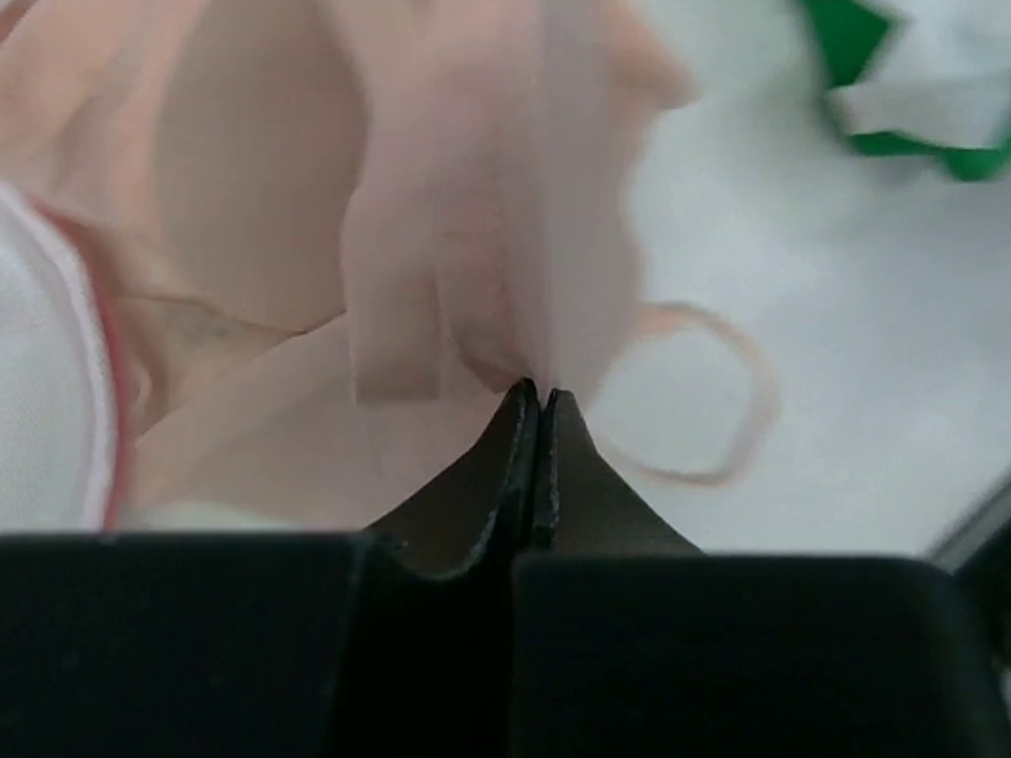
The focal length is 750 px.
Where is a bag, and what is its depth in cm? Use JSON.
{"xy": [334, 96], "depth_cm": 19.3}
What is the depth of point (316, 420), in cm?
21.7
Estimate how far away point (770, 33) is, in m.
0.302
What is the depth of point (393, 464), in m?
0.228
